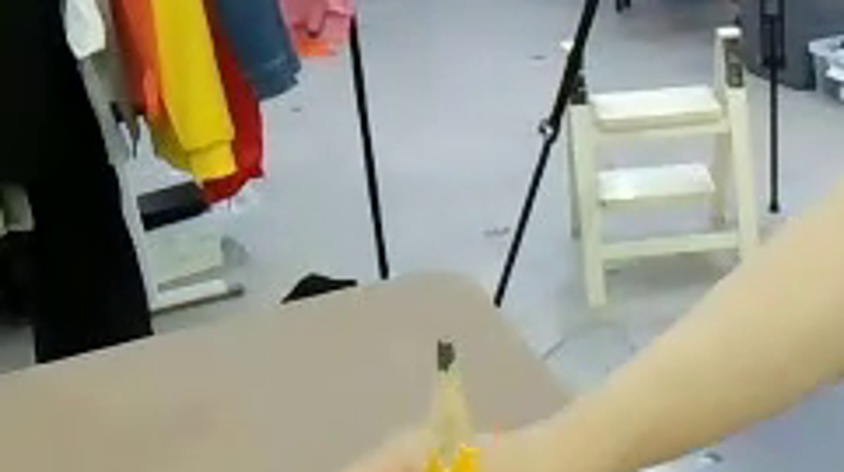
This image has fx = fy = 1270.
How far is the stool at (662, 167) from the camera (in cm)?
310.2
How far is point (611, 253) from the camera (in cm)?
302.4
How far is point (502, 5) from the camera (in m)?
5.616
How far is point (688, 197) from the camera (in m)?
3.157
